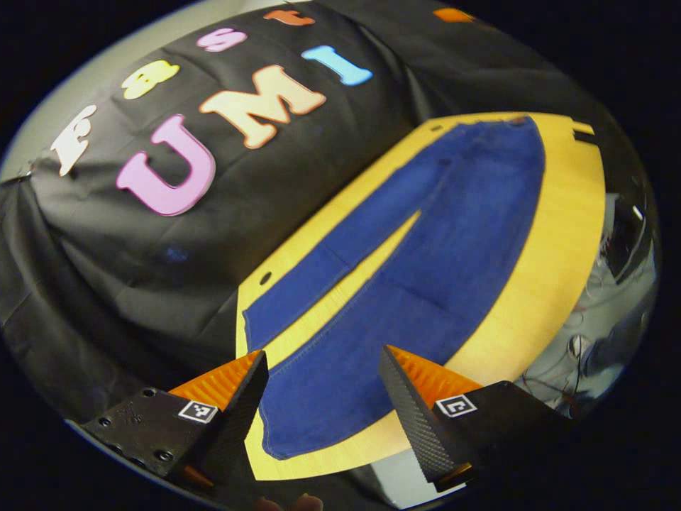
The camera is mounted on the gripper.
Estimate, in the real 3D scene, the distance from point column 127, row 306 to point column 181, row 344. Tell me briefly.
It's about 25.7 centimeters.

how far between point column 262, row 300 and point column 371, row 332
Tell me briefly.
It comes to 36.1 centimeters.

How much distance lies between point column 190, row 278 and point column 152, row 330, point to point? Tell me briefly.
Around 28.2 centimeters.

Who's farther from the camera here, point column 371, row 332 or point column 181, row 344? Tell me briefly.
Farther: point column 181, row 344

